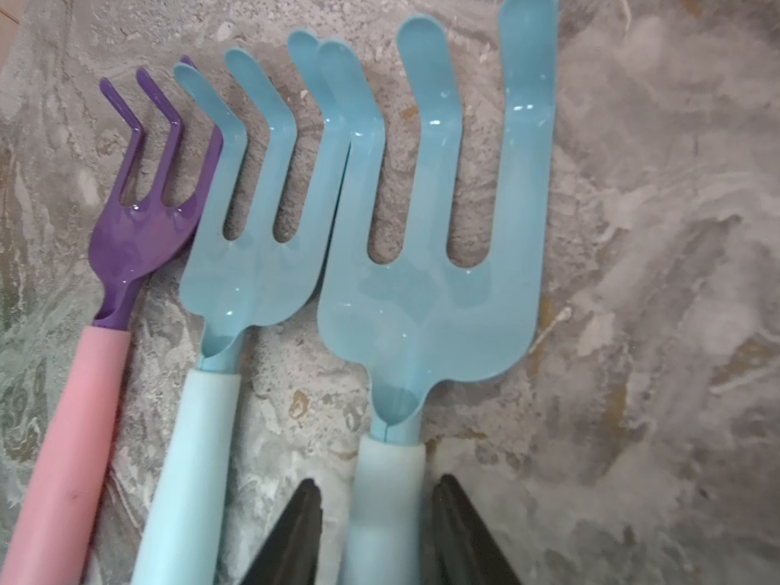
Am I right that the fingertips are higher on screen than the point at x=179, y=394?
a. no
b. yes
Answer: a. no
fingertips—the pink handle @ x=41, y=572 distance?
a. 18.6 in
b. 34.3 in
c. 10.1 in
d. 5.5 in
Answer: d. 5.5 in
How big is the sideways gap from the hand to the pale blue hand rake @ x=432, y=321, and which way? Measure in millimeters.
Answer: right 14 mm
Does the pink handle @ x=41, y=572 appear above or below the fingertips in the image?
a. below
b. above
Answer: a. below
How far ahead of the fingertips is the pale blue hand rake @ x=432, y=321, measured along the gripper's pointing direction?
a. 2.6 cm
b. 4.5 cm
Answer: a. 2.6 cm
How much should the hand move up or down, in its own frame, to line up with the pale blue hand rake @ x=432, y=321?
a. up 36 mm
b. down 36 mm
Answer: a. up 36 mm
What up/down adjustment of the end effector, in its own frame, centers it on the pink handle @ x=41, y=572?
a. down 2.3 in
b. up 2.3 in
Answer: a. down 2.3 in
